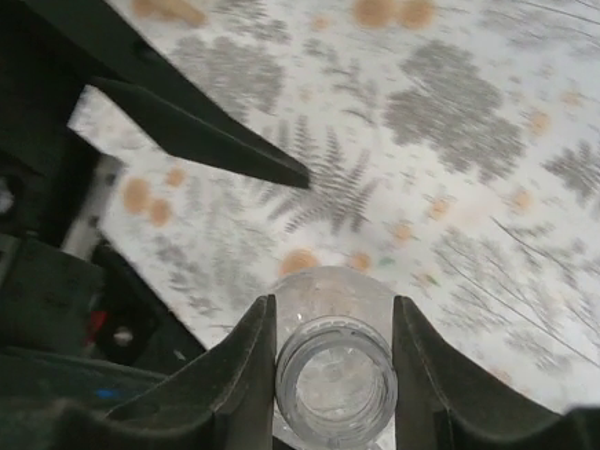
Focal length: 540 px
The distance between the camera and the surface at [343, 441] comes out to 136 millimetres.
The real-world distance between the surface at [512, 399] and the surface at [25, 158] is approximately 175 millimetres.
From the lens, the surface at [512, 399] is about 76 millimetres away.
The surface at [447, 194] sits 411 millimetres from the camera.
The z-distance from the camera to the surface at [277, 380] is 129 millimetres.
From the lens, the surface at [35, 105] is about 189 millimetres away.
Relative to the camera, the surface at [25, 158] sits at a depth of 190 millimetres.
